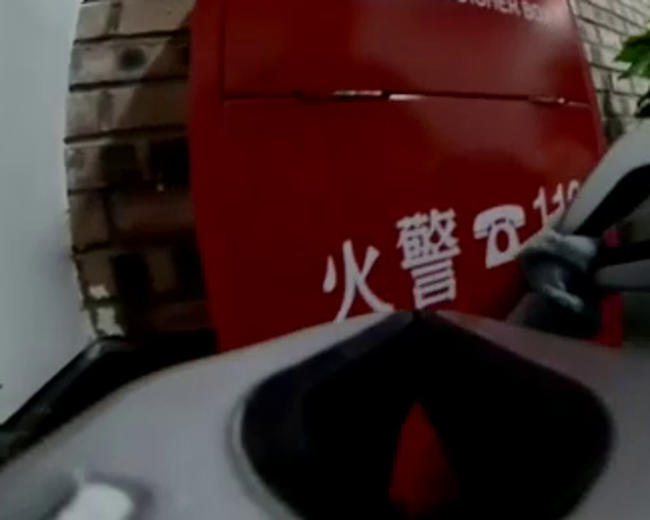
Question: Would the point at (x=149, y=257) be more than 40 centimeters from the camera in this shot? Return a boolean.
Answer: False

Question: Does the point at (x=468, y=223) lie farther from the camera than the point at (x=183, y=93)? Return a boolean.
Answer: False

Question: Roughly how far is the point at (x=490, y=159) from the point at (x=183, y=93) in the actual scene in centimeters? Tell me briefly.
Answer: Straight line: 33.2 centimeters.

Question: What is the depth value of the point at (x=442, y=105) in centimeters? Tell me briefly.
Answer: Looks like 16.0 centimeters.

